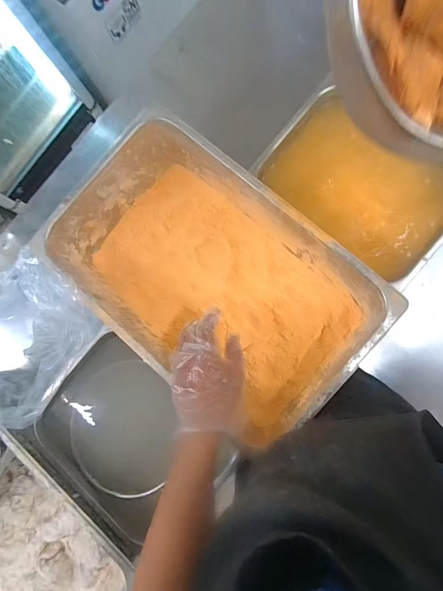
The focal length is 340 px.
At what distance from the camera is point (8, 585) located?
60.4 centimetres

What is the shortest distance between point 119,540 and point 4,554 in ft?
0.813

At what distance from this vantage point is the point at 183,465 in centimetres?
43.6

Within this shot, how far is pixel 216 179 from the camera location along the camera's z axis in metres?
0.672

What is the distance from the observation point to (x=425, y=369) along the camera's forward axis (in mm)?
631

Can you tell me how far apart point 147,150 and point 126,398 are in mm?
453

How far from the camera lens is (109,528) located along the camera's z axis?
0.544 metres

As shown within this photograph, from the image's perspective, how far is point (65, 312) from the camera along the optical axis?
556mm

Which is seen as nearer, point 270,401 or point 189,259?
point 270,401

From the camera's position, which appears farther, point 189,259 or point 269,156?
point 189,259

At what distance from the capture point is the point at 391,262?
57.1 centimetres

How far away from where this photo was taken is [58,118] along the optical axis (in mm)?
1308

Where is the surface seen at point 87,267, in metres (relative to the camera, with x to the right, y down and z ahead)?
(-0.261, -0.054, 0.681)

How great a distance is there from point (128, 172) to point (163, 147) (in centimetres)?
8.2

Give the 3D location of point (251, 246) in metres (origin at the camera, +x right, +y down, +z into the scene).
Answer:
(0.059, -0.095, 0.666)

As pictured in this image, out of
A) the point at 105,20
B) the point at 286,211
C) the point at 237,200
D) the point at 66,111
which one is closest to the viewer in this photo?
the point at 286,211

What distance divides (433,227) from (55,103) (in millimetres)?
1306

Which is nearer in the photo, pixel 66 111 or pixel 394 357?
pixel 394 357

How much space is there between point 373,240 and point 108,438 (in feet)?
1.902

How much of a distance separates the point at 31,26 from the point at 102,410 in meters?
1.154

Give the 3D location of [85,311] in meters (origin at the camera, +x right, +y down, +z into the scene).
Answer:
(-0.223, 0.027, 0.571)

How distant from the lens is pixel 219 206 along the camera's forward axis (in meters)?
0.680

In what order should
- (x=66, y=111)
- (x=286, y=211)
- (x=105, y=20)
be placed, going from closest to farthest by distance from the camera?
(x=286, y=211)
(x=105, y=20)
(x=66, y=111)
